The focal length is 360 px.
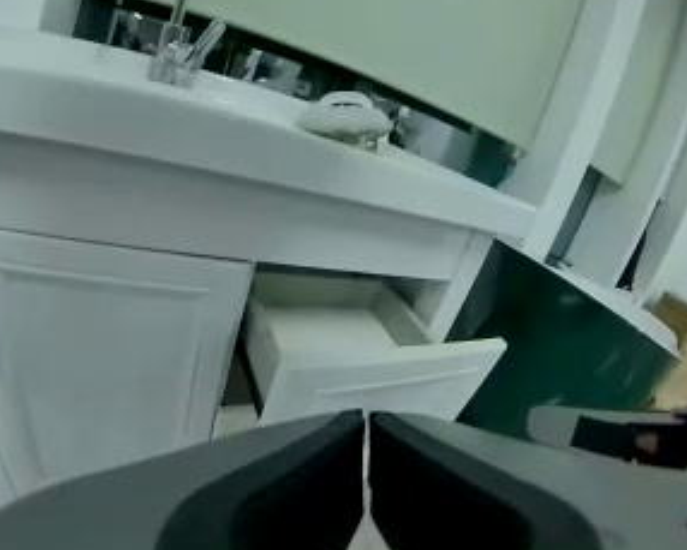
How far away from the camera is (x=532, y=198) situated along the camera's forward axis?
4.437ft

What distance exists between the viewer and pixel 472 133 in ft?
5.421

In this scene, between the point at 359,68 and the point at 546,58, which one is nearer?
the point at 359,68

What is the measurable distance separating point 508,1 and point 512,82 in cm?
30.4

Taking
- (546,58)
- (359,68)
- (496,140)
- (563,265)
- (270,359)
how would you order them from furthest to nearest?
(563,265)
(496,140)
(546,58)
(359,68)
(270,359)

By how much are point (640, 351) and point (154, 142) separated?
1052 millimetres

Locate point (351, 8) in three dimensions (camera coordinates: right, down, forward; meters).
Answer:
(0.016, -0.738, 0.850)

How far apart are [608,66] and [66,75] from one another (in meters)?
1.695

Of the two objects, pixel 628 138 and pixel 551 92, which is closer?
pixel 551 92

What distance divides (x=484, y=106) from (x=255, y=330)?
118.4cm

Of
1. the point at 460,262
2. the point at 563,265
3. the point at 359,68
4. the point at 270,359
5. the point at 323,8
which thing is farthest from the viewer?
the point at 563,265

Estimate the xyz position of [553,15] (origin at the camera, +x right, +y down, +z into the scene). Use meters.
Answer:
(0.823, -1.006, 1.077)

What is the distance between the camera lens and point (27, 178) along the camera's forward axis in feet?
0.821

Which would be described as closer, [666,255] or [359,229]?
[359,229]

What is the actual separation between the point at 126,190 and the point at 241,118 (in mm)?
126

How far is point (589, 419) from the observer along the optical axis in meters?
0.183

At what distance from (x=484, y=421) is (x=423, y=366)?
2.938ft

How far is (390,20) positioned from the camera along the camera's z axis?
90.2cm

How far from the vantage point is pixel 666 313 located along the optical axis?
2.235m

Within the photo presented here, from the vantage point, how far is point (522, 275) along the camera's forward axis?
83.6 centimetres

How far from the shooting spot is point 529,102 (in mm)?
1244

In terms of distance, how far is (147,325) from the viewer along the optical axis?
370mm

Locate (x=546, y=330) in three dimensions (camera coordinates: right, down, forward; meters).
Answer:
(0.523, 0.152, 0.865)
